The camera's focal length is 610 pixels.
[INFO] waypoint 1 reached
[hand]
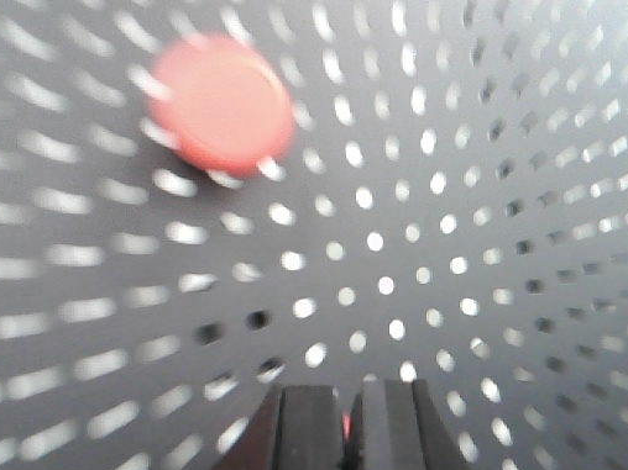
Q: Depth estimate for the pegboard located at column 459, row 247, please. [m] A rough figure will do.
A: roughly 0.23 m
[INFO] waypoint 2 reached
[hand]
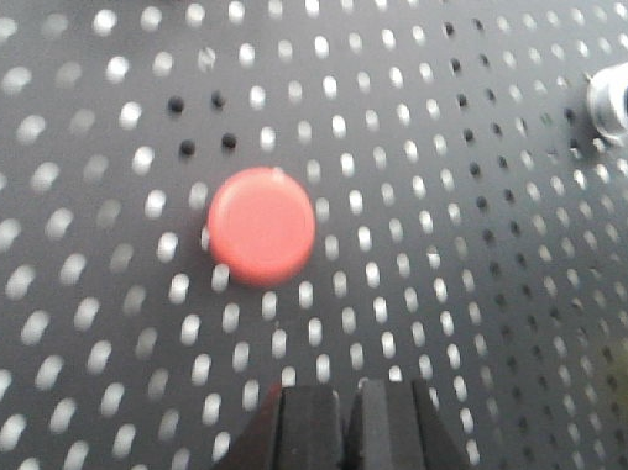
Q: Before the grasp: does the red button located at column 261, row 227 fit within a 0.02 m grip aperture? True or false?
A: false
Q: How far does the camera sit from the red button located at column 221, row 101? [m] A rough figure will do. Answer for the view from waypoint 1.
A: roughly 0.17 m
